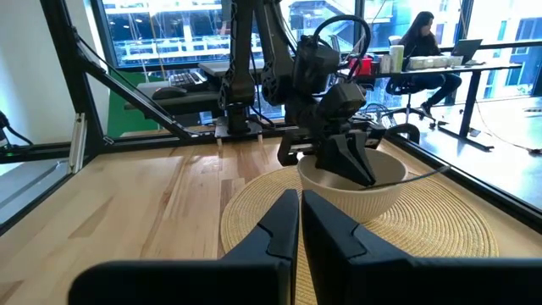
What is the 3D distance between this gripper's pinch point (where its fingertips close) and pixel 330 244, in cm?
4.2

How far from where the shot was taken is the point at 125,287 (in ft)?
0.117

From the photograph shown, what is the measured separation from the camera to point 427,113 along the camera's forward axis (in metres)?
3.476

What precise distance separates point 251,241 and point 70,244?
42.0 centimetres

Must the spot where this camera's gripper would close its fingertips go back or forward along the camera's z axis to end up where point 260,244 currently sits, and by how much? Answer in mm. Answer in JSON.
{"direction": "back", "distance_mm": 46}

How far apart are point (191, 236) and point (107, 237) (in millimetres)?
120

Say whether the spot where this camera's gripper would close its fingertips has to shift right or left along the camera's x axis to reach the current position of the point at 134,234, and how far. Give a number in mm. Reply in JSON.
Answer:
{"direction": "left", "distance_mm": 209}

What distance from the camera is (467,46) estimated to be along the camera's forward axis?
2626 millimetres

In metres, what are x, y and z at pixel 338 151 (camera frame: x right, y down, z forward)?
(0.085, -0.003, 0.373)

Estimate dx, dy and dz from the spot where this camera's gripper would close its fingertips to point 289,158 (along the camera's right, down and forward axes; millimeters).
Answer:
(8, -11, 270)

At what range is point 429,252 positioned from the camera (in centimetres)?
32.1

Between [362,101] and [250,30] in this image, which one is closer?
[362,101]

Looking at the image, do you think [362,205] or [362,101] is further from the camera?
[362,101]

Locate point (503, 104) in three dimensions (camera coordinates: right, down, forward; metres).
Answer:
(3.281, -0.701, 3.922)

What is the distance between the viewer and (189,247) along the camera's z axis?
354 mm

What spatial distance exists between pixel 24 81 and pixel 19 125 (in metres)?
0.488

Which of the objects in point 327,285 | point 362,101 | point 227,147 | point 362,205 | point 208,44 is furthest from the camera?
point 208,44

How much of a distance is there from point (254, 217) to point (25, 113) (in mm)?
3674

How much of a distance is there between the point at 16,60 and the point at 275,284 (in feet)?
12.659

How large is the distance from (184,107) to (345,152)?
77.2cm

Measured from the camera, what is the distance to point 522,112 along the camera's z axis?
3646 mm

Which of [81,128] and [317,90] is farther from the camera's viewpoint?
[81,128]

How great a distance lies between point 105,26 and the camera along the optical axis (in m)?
2.955

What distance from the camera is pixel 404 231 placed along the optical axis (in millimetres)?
359

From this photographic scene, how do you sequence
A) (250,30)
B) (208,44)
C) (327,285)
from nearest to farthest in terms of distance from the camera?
(327,285)
(250,30)
(208,44)

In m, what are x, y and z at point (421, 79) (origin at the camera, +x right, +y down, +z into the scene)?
(1.525, -0.776, 2.864)

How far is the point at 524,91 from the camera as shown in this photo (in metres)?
3.765
